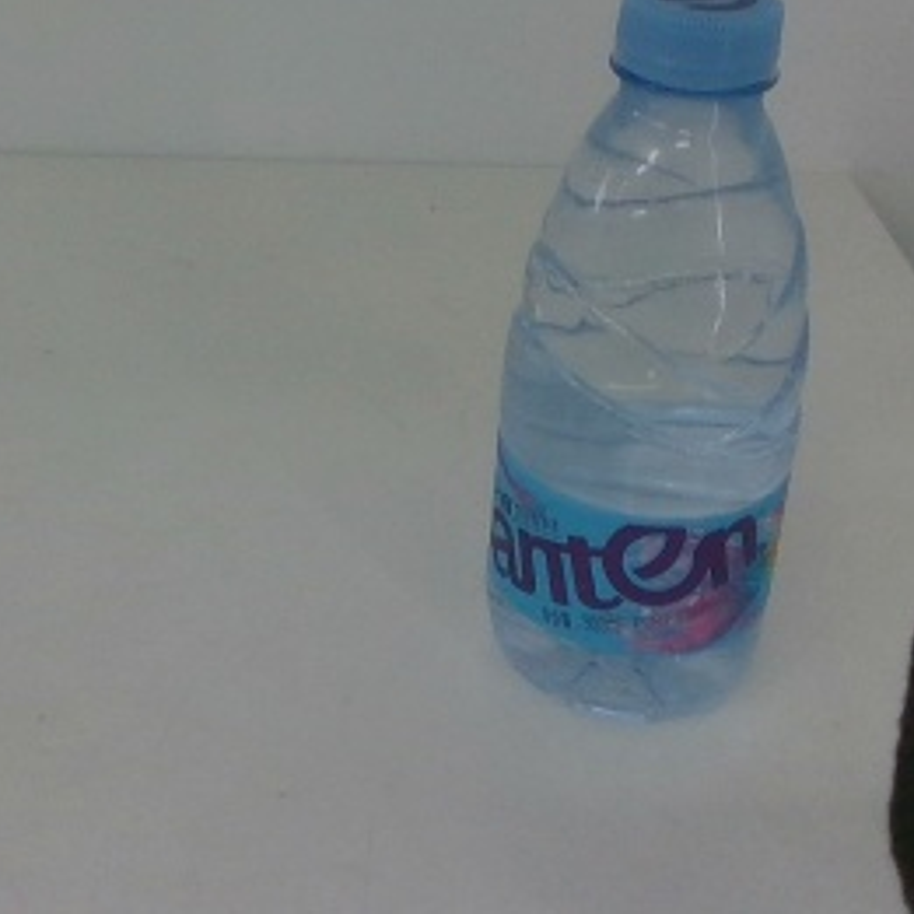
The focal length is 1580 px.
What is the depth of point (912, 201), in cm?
67.4
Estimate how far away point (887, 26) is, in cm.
63.5
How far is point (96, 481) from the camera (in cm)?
44.9
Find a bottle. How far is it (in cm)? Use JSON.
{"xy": [660, 334], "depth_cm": 32.6}
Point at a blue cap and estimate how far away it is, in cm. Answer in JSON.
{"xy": [698, 22], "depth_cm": 30.2}
